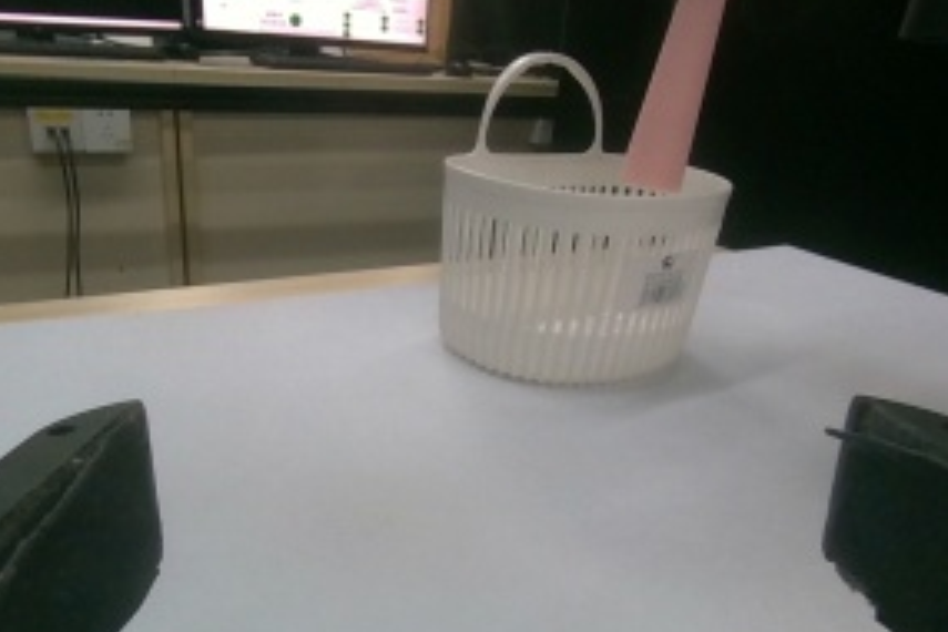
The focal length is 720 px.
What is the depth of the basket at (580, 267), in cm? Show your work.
Actual size ≈ 14.2 cm
Edge pixels: (442, 187), (706, 269)
Apparent size = √((706 - 442)² + (269 - 187)²) = 276 px
Distance from the camera = focal length · actual size / apparent size = 720 · 14.2 / 276 = 37.0 cm
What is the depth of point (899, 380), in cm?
41.4
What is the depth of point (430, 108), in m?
1.59
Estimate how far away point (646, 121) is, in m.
0.35
